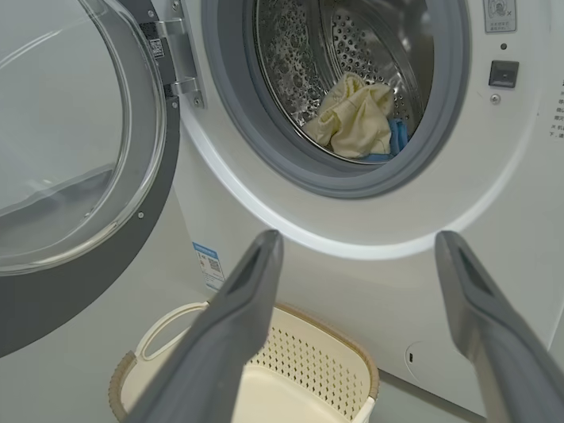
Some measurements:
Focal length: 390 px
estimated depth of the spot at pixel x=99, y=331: 77 cm.
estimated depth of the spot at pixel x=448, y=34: 32 cm.
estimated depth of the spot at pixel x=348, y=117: 56 cm.
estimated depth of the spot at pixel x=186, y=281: 87 cm.
